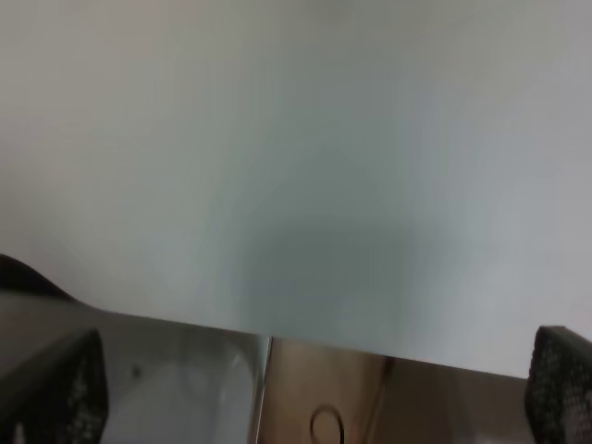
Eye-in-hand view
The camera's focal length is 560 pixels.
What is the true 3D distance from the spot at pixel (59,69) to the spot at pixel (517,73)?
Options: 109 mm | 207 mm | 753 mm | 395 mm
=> 207 mm
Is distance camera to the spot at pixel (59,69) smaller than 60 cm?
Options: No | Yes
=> Yes
